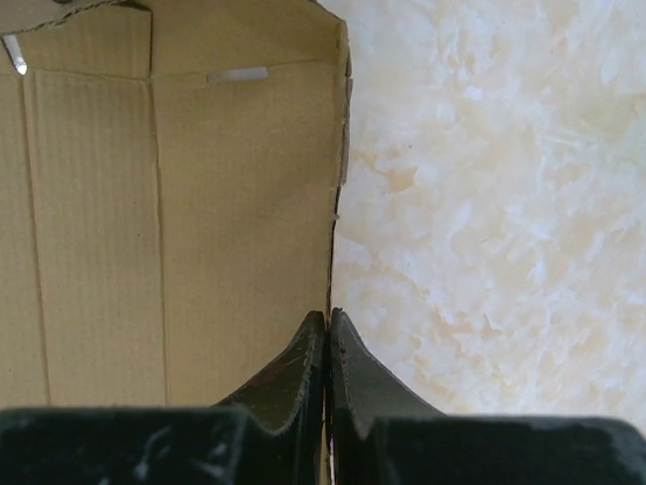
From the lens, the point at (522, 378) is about 0.356 meters away.
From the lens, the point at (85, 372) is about 0.218 meters away.
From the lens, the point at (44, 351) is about 0.211 meters away.
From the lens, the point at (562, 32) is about 0.273 meters away.
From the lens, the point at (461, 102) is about 0.261 meters away.
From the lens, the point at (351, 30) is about 0.228 meters away.
